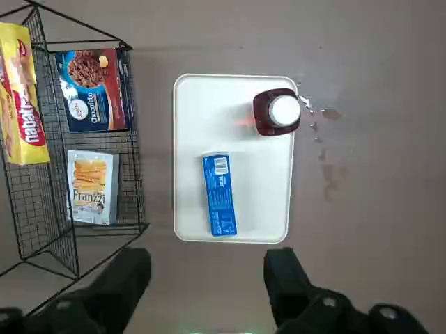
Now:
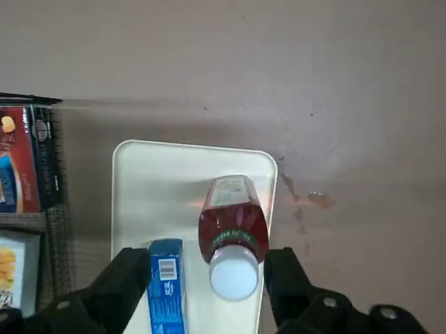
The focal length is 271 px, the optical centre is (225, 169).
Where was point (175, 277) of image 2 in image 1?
[227, 172]
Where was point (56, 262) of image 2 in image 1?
[130, 177]
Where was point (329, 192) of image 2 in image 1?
[337, 107]
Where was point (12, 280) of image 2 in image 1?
[104, 184]
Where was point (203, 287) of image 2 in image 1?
[244, 189]
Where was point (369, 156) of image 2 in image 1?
[366, 78]
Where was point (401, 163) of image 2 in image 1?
[391, 82]
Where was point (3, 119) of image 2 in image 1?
[99, 58]
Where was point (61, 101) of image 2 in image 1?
[132, 49]
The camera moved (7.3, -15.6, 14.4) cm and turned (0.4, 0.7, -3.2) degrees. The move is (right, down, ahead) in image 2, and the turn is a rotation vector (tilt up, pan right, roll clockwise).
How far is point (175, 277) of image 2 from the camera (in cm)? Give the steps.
Same point in image 1: (227, 172)
Lens distortion: small
With the camera's turn undone = (227, 172) rotated by (-0.4, -0.7, 3.2) degrees = (223, 174)
Parallax in y = 174 - 277 = -103 px
Pixels from centre = 174 - 169 = 5 px
Depth = (focal length × move down - pixels from centre × move ahead) / parallax = (271 × (-15.6) - 5 × 14.4) / (-103) = (-4227.6 - 72) / (-103) = -4299.6 / (-103) = 41.7 cm
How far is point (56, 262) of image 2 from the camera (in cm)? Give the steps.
Same point in image 1: (130, 177)
Lens distortion: small
With the camera's turn undone = (130, 177) rotated by (-0.4, -0.7, 3.2) degrees = (126, 173)
Parallax in y = 173 - 262 = -89 px
Pixels from centre = 173 - 169 = 4 px
Depth = (focal length × move down - pixels from centre × move ahead) / parallax = (271 × (-15.6) - 4 × 14.4) / (-89) = (-4227.6 - 57.6) / (-89) = -4285.2 / (-89) = 48.1 cm
